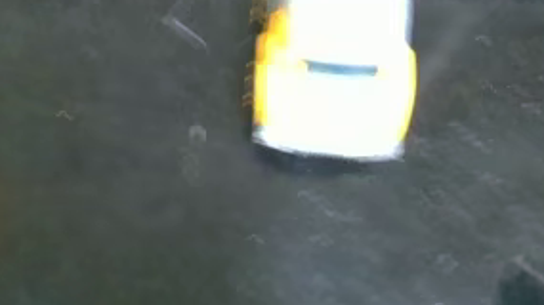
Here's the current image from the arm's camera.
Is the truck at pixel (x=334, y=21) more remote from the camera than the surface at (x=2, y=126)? Nope.
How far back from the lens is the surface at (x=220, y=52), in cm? 30.1 cm.
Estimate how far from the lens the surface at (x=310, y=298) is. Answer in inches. 10.5 in.
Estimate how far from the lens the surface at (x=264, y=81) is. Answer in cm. 26.8 cm.
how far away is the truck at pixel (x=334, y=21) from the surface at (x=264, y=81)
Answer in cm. 4.6 cm.
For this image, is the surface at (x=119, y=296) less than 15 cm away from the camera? Nope.
